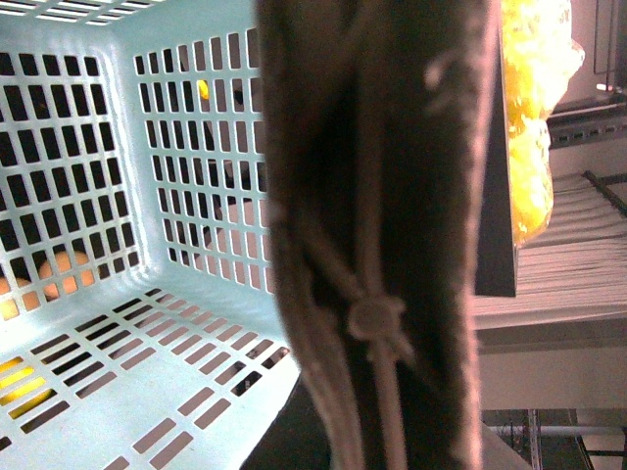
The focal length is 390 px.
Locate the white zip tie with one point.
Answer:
[377,317]

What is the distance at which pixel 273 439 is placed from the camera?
0.059m

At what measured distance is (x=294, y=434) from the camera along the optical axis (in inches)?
2.36
